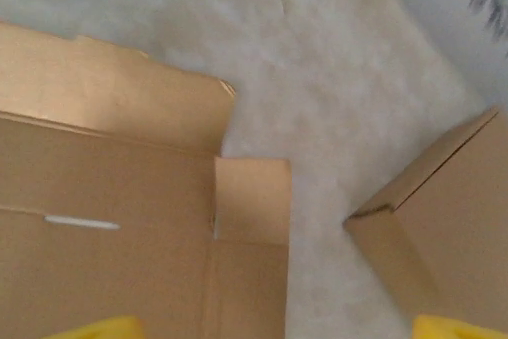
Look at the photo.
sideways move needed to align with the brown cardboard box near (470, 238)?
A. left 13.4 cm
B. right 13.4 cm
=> B.
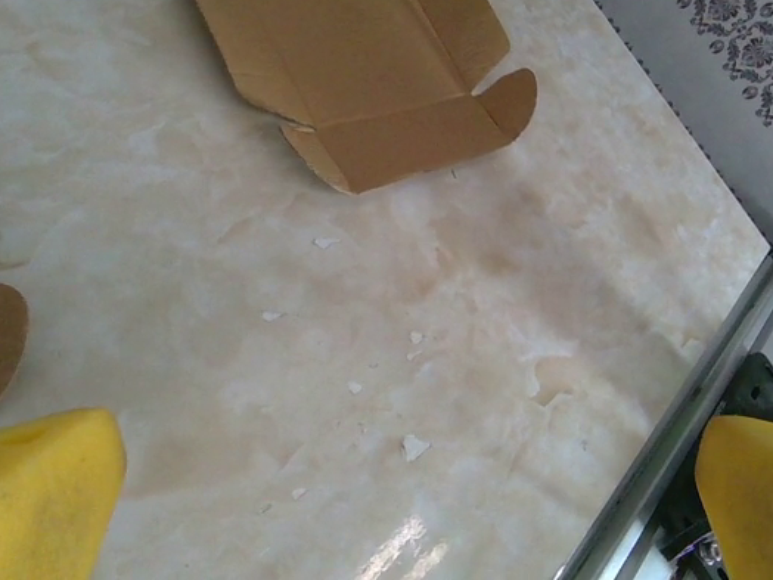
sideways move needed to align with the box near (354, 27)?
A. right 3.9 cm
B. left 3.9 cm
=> B.
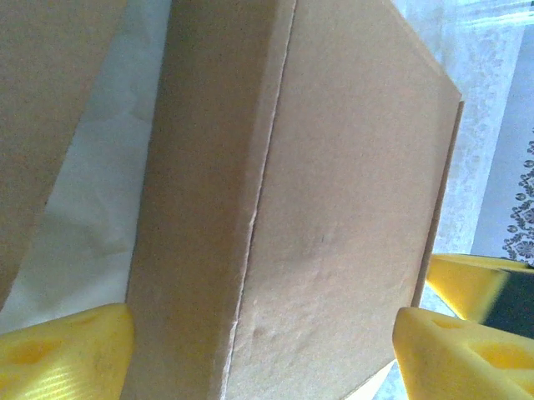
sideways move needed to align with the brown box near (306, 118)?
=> Right 1.1 cm
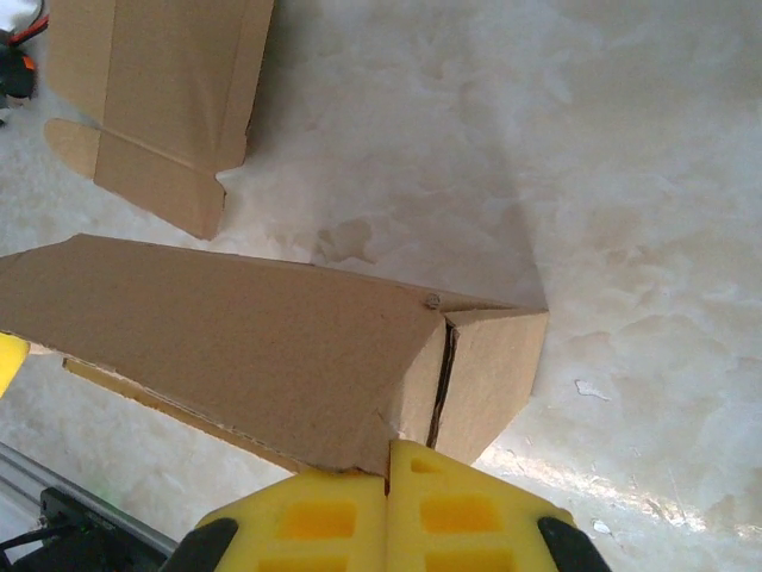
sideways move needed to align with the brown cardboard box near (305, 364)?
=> Left 1.5 cm
